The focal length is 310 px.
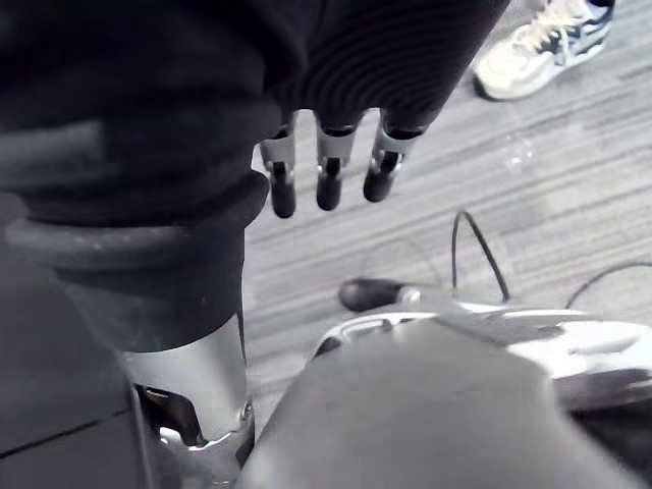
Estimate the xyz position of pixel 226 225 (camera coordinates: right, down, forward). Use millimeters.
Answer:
(-19, -6, 65)

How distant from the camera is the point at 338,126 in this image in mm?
101

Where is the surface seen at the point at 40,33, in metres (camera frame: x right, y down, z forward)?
(-0.031, -0.025, 0.034)

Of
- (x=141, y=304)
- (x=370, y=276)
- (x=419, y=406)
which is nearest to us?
(x=141, y=304)

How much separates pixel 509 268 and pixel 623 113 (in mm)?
349

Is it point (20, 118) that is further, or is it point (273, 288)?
point (273, 288)

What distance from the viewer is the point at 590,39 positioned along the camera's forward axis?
1.700 ft

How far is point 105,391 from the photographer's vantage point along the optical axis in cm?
36.2

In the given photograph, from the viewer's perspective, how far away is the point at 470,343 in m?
0.159

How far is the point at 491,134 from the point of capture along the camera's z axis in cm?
59.4

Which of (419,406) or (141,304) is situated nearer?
(141,304)

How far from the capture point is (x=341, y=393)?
0.136 meters

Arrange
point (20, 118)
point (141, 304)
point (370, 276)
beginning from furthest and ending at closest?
1. point (370, 276)
2. point (141, 304)
3. point (20, 118)

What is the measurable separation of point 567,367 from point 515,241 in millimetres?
466

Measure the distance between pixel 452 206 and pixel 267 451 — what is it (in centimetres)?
57.1

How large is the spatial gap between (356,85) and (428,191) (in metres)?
0.569

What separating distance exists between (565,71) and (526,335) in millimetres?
669

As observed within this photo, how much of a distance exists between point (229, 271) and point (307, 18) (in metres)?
0.052

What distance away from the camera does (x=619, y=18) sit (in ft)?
1.873

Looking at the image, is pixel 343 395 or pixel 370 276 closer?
pixel 343 395

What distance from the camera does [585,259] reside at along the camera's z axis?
1.706 feet

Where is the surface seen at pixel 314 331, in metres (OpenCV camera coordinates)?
(-0.007, 0.150, 0.602)

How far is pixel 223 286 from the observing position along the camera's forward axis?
7.3 centimetres
